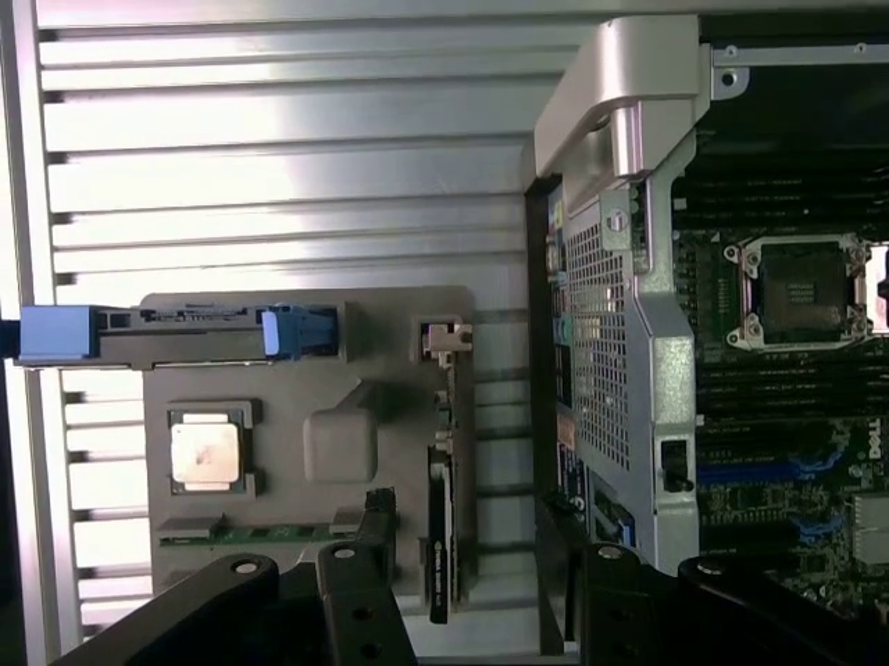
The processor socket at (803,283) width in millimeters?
It's about 81 millimeters across.

